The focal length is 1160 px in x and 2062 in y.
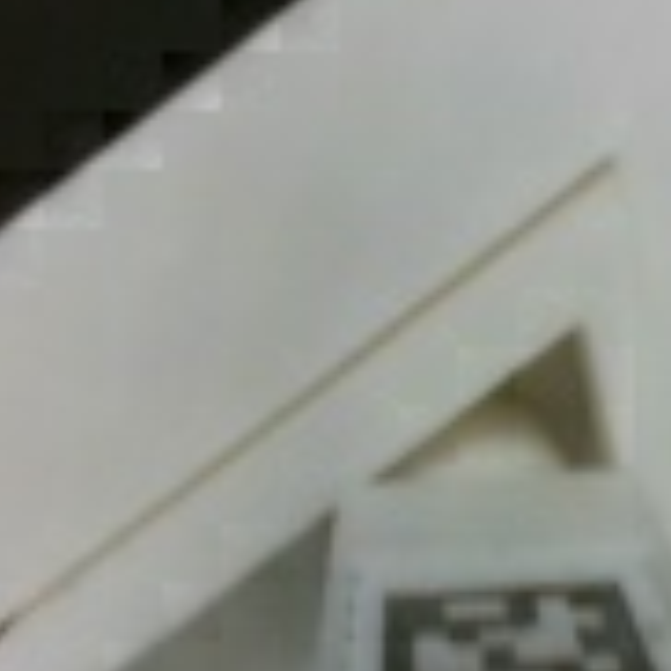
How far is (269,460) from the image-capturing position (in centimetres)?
12.2

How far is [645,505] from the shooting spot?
115 millimetres

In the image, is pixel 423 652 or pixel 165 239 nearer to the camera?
pixel 423 652

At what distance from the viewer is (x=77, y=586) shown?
12.4cm

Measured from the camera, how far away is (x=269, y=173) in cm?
11.9

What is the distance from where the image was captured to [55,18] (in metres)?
0.147

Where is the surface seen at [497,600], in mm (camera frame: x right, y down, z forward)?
(12, 11, 86)

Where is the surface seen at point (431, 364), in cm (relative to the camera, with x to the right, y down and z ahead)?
(1.0, 0.2, 12.0)

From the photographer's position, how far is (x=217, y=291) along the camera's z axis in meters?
0.120

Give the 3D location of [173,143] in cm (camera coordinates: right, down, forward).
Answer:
(-1.6, -1.1, 11.9)

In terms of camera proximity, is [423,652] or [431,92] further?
[431,92]

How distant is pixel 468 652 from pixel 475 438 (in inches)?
1.90

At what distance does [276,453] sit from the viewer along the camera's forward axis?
0.122m

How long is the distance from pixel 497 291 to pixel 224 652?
0.052 meters

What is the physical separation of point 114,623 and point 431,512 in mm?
34

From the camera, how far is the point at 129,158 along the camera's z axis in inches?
4.72

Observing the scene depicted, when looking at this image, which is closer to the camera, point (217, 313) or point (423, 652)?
point (423, 652)

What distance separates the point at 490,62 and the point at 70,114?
5.7cm

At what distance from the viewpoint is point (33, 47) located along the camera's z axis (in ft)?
0.483

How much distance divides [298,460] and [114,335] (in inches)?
0.78
